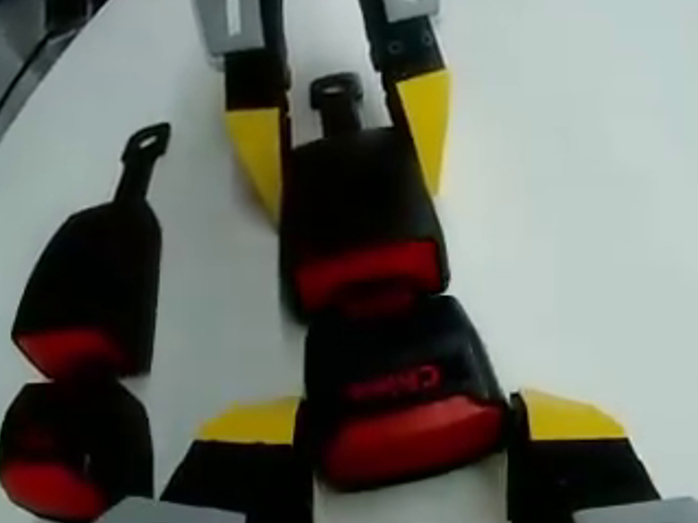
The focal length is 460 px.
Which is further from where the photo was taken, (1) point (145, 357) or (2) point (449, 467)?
(1) point (145, 357)

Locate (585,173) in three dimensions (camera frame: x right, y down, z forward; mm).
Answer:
(99, -35, 174)

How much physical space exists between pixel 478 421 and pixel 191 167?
0.181 metres

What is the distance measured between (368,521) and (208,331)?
8.4cm

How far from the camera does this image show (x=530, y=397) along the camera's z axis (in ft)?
0.342

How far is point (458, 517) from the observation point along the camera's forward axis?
10.7 cm

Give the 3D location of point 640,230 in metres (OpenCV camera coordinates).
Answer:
(0.109, -0.009, 0.150)

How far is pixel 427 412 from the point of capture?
0.104 metres

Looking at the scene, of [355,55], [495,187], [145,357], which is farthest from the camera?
[355,55]

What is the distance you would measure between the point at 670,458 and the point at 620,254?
0.076 metres

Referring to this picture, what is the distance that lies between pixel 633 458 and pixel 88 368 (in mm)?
160

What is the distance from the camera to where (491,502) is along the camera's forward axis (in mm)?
108

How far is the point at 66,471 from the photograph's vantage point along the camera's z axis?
105mm

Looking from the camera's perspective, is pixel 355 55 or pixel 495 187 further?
pixel 355 55

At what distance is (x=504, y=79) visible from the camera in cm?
22.6

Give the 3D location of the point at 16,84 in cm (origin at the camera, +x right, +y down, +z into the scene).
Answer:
(-34.7, -16.4, 35.8)

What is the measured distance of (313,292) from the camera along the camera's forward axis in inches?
5.40

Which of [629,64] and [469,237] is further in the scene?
[629,64]

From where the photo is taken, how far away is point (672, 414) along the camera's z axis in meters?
0.108

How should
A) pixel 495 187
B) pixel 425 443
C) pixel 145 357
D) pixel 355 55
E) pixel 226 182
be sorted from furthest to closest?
pixel 355 55 → pixel 226 182 → pixel 495 187 → pixel 145 357 → pixel 425 443

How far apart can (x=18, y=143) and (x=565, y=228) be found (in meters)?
0.376

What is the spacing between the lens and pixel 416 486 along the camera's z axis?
0.376 ft

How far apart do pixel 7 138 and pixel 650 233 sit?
1.445ft
